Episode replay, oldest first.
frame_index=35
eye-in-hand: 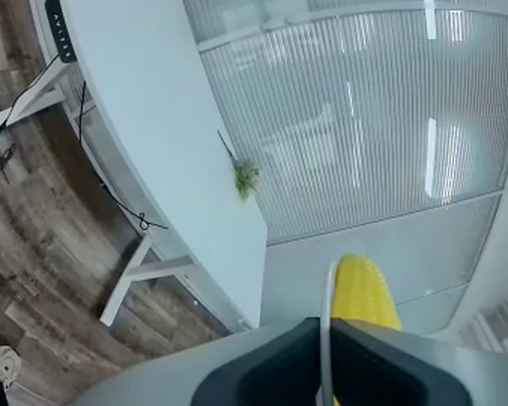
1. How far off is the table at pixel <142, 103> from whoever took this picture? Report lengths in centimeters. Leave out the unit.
49.6
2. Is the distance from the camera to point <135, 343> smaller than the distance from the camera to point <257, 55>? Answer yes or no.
No
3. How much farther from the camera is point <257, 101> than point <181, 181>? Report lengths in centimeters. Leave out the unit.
34.8
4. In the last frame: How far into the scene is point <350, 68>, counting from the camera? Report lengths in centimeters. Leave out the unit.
79.7
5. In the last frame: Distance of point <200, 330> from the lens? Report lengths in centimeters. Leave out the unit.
169.4
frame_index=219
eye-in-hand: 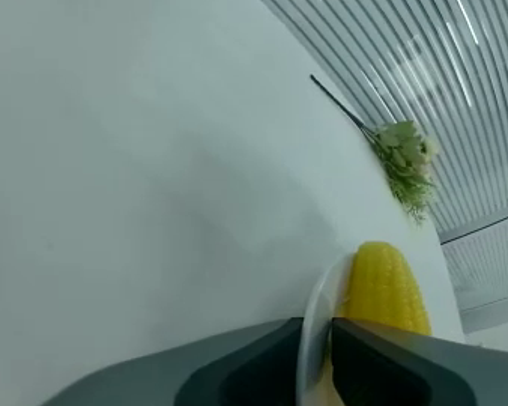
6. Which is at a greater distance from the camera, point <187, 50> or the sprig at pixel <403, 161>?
sprig at pixel <403, 161>
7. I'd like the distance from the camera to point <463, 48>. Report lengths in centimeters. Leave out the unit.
26.1
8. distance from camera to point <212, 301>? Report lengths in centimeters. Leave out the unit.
8.8
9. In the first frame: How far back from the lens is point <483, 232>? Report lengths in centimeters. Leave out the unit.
109.7
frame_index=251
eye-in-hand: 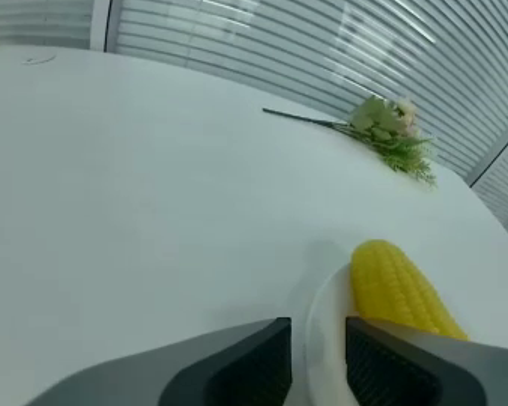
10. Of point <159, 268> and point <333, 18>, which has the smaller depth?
point <159, 268>
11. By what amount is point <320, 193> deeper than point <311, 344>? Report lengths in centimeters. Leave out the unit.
10.4
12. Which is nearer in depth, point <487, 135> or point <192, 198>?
point <192, 198>
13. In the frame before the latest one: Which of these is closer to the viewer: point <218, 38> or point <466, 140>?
point <218, 38>
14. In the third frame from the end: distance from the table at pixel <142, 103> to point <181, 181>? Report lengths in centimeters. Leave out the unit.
20.7
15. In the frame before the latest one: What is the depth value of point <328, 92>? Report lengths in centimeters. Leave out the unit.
31.1
